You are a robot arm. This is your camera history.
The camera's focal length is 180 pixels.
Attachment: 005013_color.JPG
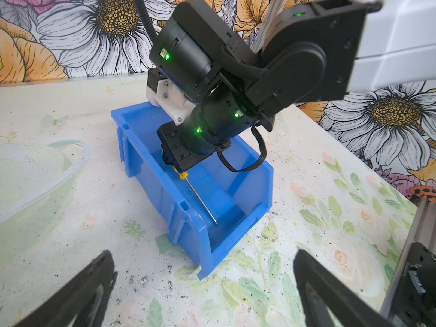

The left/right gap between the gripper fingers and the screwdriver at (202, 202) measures 0.3 cm to the left.
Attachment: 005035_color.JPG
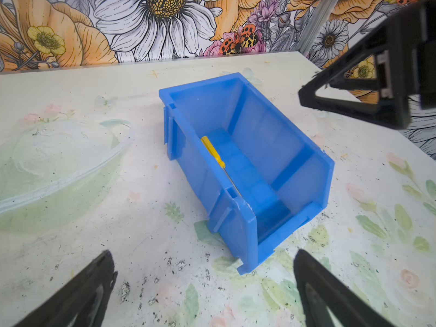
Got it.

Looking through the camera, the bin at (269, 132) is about 30.3 cm away.
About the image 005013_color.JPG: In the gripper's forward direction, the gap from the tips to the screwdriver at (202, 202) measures 21.0 cm.
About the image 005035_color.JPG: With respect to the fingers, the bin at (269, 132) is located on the right.
